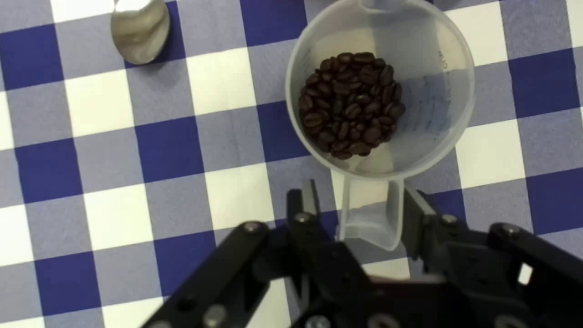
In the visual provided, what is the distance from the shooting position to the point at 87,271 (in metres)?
0.245

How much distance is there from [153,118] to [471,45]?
0.229 meters

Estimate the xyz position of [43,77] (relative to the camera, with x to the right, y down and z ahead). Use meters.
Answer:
(-0.179, -0.063, 0.241)

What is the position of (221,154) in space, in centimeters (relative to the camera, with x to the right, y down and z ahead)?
(-5.0, -0.7, 23.9)

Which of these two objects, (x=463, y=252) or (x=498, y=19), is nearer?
(x=463, y=252)

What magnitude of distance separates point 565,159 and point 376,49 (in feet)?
0.523

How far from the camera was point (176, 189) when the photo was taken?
0.241 meters

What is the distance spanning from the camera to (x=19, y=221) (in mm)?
245

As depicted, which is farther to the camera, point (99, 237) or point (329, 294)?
point (99, 237)

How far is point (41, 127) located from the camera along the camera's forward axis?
0.796ft

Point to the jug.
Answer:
(430, 114)

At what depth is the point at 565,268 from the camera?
10.1cm

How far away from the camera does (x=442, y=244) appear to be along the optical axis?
108 millimetres

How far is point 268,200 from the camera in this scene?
239 mm

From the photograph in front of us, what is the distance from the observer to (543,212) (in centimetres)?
23.4

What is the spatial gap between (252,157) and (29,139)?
163mm

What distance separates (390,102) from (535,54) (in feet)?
0.374
